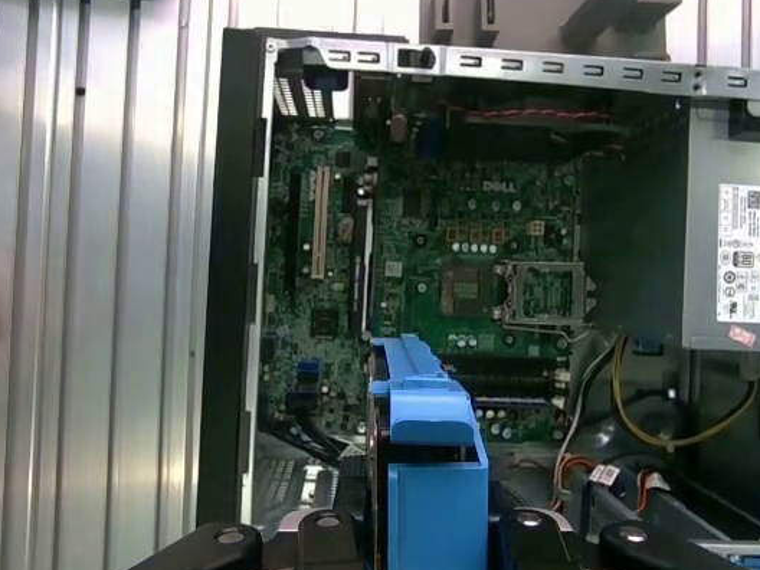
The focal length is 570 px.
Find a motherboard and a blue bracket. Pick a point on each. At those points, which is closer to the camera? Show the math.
Motherboard: pixel (392, 242), depth ~ 45.0 cm
Blue bracket: pixel (436, 500), depth ~ 11.8 cm
Depths: 11.8 < 45.0
Answer: blue bracket
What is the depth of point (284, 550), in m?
0.110
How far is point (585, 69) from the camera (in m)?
0.301
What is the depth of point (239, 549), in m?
0.102
